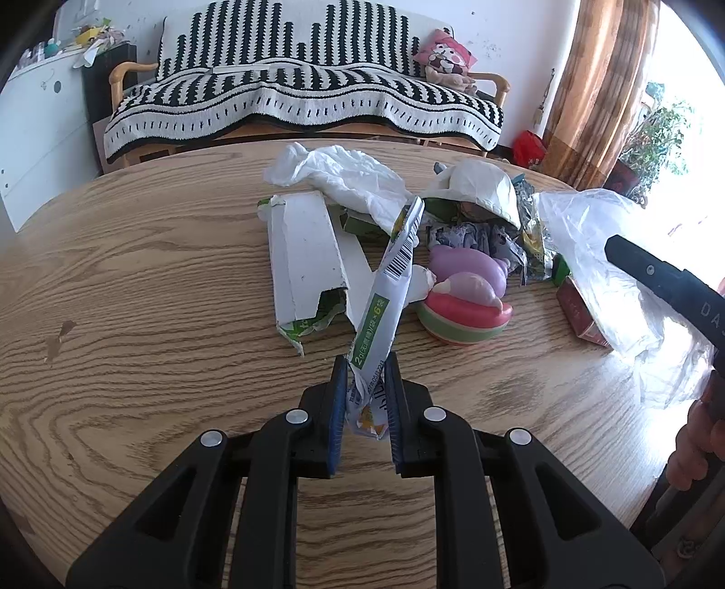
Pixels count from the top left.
What distance is the point at (166, 295) from the camera at? Round it.
~15 centimeters
How far is the point at (565, 100) from where the picture was taken? Round it.
~138 centimeters
How far away from the viewer does the point at (257, 282) sit? Round it.
~17 centimeters
